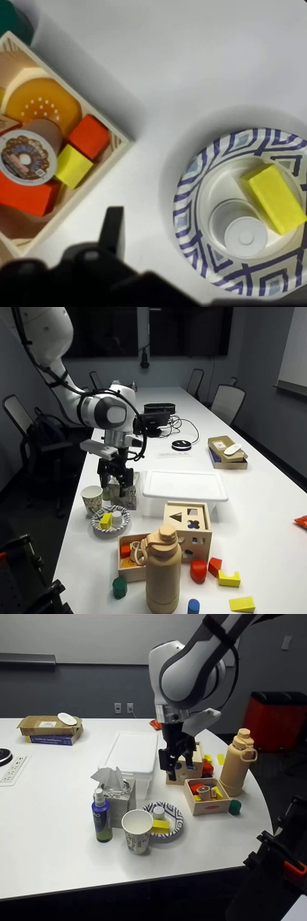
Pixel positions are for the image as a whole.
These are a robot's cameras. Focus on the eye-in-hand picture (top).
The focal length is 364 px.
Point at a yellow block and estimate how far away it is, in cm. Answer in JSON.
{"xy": [276, 200], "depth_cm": 32.1}
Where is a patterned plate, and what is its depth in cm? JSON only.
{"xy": [185, 217], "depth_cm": 32.0}
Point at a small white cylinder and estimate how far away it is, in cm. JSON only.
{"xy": [246, 237], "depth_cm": 31.1}
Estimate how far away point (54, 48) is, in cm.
34.4
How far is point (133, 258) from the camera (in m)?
0.36
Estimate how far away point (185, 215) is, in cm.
32.0
